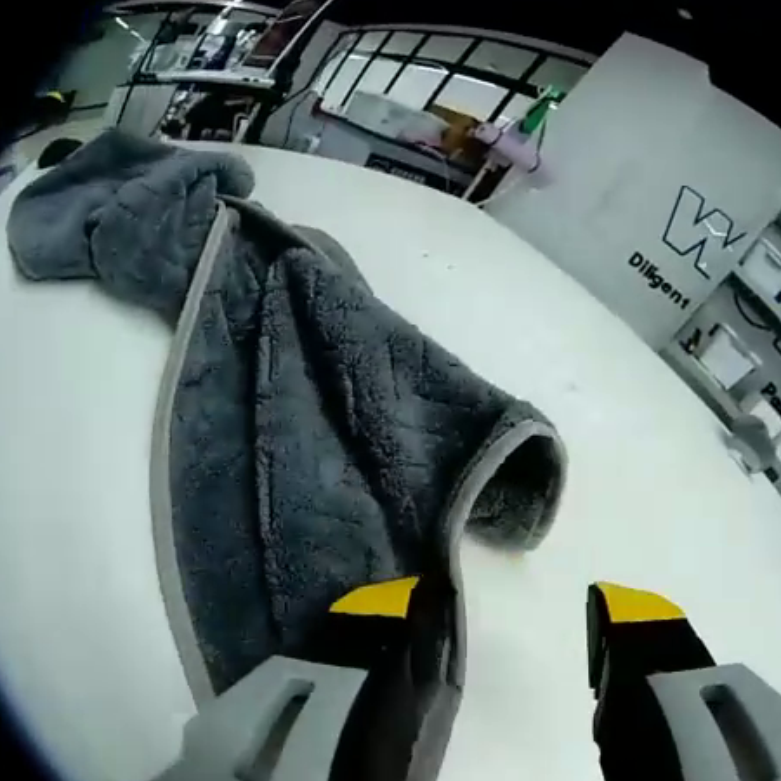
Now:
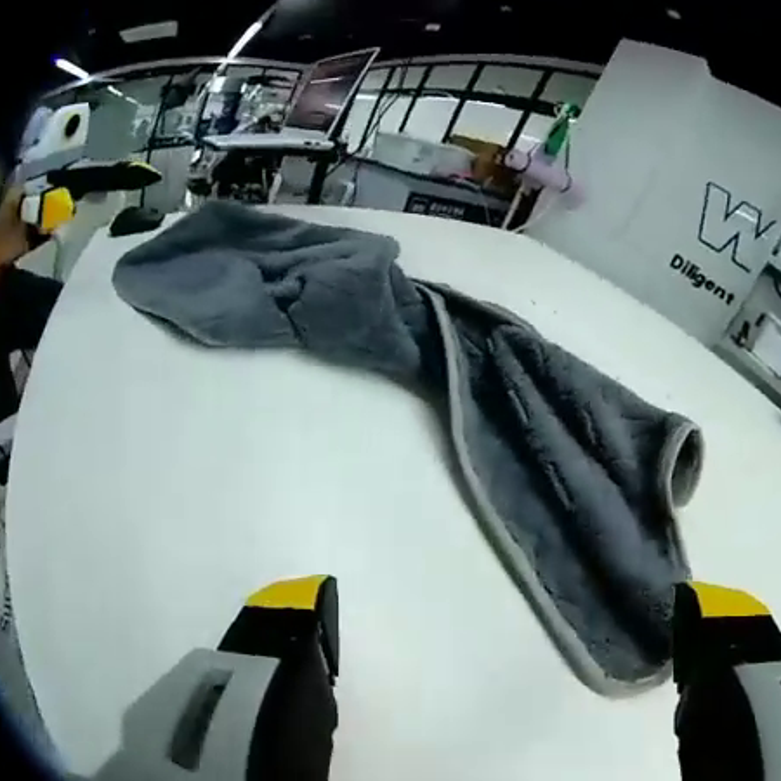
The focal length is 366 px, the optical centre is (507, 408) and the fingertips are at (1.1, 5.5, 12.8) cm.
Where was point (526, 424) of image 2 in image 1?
[264, 387]
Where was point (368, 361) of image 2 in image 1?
[143, 296]
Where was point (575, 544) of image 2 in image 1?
[259, 589]
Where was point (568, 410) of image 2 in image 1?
[327, 373]
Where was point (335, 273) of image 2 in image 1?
[138, 192]
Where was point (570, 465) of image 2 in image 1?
[304, 465]
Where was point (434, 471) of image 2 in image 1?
[142, 433]
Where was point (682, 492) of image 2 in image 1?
[523, 533]
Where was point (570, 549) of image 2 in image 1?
[256, 594]
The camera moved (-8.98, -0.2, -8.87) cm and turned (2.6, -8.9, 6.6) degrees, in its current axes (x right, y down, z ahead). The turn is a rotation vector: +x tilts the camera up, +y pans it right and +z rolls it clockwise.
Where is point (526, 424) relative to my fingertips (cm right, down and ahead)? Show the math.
Same point in image 1: (264, 387)
Lens distortion: too large to triangulate
Depth ≈ 22.5 cm
Right of the camera = (x − centre x) × depth ÷ focal length = (526 − 507) × 22.5 ÷ 366 = 1.2 cm
Down from the camera = (y − centre y) × depth ÷ focal length = (424 − 408) × 22.5 ÷ 366 = 1.0 cm
From the fingertips = (right, down, depth) − fingertips = (1.2, 1.0, 22.5) − (1.1, 5.5, 12.8) = (0.1, -4.5, 9.7) cm
Would closing now pinch that exact spot? no
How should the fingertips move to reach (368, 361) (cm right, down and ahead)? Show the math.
Same point in image 1: (143, 296)
Lens distortion: too large to triangulate
Depth ≈ 23.4 cm
Right of the camera ≈ -9.4 cm
Down from the camera ≈ -3.2 cm
From the fingertips = (right, down, depth) − fingertips = (-9.4, -3.2, 23.4) − (1.1, 5.5, 12.8) = (-10.5, -8.7, 10.6) cm
Would closing now pinch that exact spot? no
